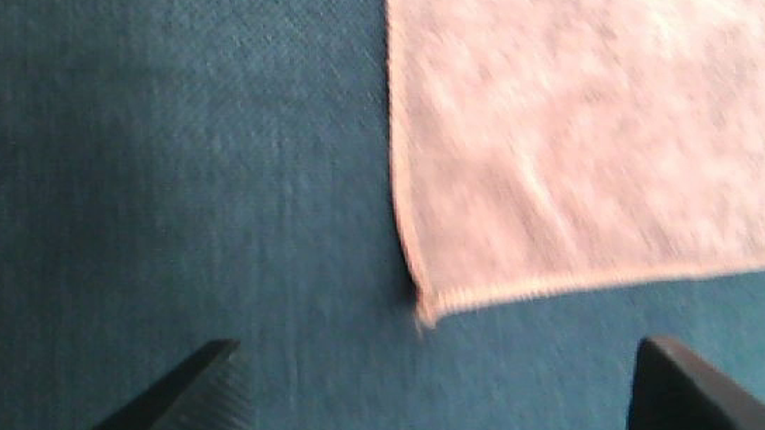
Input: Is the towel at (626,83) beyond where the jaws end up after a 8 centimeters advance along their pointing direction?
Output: yes
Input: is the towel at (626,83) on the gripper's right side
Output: yes
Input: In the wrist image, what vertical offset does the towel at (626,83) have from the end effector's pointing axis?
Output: up by 2.3 centimeters
